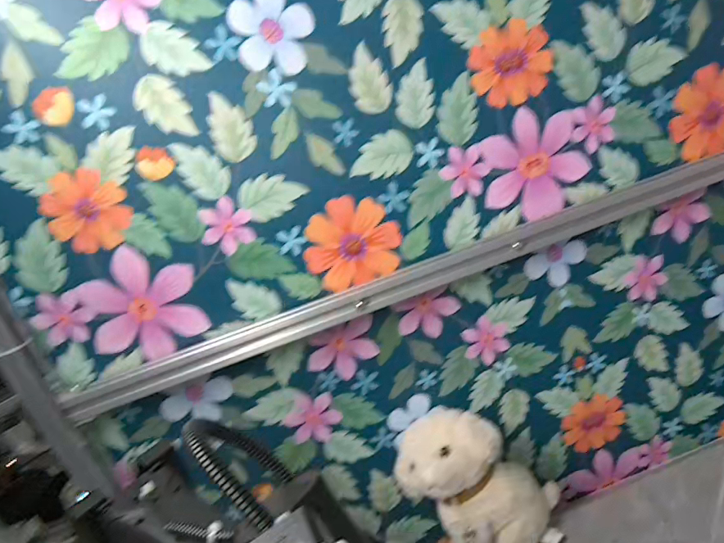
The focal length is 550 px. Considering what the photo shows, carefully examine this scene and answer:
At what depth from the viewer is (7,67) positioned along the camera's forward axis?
2.180 ft

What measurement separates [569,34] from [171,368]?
0.61 m

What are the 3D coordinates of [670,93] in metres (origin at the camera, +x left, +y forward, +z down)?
(-0.397, 0.666, -0.213)

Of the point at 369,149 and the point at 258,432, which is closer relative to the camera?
the point at 369,149

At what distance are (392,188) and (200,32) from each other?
0.834ft

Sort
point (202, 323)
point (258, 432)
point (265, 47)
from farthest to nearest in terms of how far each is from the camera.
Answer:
1. point (258, 432)
2. point (202, 323)
3. point (265, 47)

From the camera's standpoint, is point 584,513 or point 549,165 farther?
point 584,513

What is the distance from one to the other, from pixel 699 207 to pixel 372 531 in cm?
64.6

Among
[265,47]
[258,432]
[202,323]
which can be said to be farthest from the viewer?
[258,432]

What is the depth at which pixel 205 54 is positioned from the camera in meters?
0.66

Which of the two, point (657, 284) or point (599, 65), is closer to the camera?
point (599, 65)

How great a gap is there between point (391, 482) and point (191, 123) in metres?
0.51

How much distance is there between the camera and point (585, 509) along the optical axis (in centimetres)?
74.2

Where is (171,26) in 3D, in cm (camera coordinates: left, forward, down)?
(19.1, 65.7, -23.8)

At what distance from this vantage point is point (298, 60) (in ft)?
2.17

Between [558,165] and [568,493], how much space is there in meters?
0.48

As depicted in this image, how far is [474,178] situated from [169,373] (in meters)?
0.44

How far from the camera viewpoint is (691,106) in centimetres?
67.0

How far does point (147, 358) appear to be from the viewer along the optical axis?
73.1 centimetres

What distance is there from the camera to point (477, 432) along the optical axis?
71.2cm

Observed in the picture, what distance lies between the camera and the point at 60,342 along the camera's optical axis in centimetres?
72.5

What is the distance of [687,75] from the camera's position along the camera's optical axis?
661 millimetres

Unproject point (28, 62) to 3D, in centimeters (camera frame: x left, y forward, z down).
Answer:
(33.1, 66.4, -19.6)
